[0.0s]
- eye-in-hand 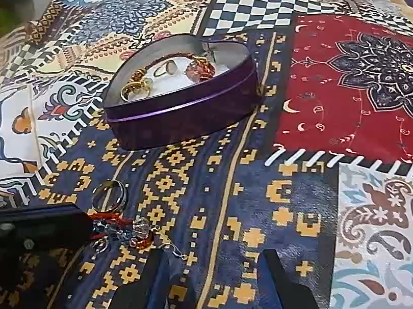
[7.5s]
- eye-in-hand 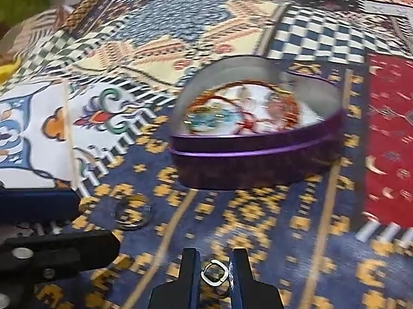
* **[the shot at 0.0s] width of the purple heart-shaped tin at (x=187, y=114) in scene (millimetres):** 99
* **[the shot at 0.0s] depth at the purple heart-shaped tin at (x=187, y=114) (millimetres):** 180
